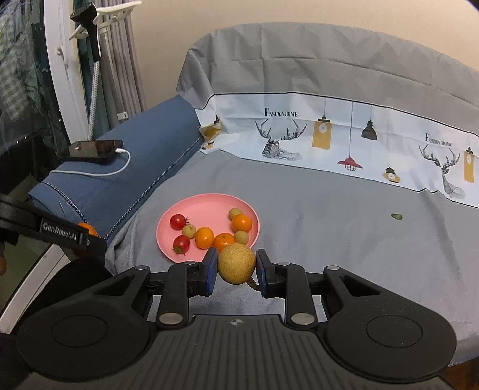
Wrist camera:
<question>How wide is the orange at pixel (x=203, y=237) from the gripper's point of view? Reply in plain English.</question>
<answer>Around 0.035 m, I'd say.</answer>
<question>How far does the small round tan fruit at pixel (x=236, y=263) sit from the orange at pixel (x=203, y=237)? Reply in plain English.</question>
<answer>My estimate is 0.272 m.</answer>
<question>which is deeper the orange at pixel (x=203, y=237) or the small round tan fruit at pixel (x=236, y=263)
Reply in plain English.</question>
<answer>The orange is farther.</answer>
